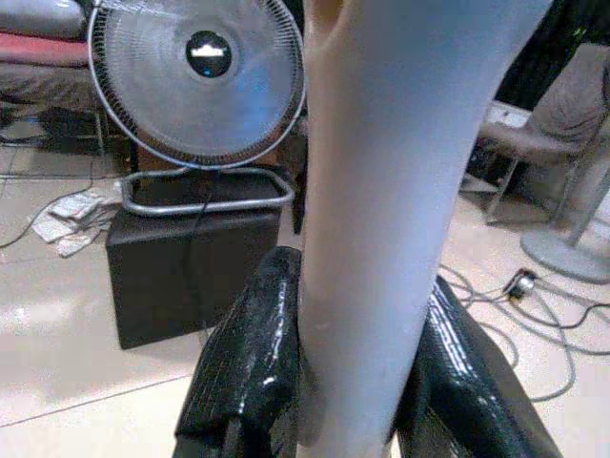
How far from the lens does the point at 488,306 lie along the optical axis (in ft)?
3.970

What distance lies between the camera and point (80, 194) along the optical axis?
122.6 centimetres

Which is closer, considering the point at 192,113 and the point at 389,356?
the point at 389,356

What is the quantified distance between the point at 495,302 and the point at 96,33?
50.15 inches

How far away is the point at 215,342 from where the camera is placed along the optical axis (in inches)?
2.37

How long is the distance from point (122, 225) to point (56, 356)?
32.7 cm

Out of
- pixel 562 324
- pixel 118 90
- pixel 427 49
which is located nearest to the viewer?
pixel 427 49

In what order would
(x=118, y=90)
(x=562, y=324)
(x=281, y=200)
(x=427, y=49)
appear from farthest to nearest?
(x=562, y=324)
(x=281, y=200)
(x=118, y=90)
(x=427, y=49)

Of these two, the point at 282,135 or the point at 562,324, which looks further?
the point at 562,324

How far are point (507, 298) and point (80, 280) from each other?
1.288 metres

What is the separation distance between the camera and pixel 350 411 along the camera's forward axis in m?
0.067

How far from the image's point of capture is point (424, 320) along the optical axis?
0.215 ft

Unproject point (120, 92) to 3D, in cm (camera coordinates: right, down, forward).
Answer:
(-36.1, -26.2, 73.4)

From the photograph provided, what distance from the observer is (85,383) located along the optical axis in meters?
0.782

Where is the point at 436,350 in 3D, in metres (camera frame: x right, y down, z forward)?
(0.021, 0.020, 0.064)

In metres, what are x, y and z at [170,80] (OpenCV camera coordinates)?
(-0.275, -0.293, 0.760)

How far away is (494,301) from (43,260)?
135.1 centimetres

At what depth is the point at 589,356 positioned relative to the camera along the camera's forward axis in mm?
1095

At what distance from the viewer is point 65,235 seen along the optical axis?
1128 mm

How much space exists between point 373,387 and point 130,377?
35.00 inches

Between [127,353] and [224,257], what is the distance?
0.995 feet

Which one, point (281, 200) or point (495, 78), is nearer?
point (495, 78)

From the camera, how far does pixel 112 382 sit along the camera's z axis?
31.26 inches
